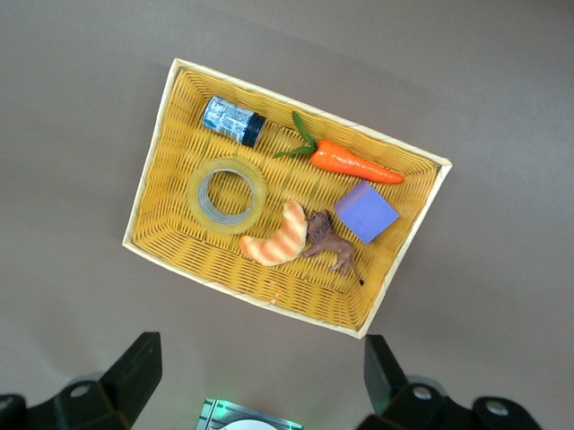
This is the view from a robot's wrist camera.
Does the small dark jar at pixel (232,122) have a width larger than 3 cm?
Yep

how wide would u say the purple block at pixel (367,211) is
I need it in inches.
2.9

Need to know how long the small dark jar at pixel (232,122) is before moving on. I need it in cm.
7.9

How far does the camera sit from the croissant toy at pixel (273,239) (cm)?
53.1

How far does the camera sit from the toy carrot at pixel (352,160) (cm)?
49.1

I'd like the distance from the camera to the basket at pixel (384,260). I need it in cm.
50.6

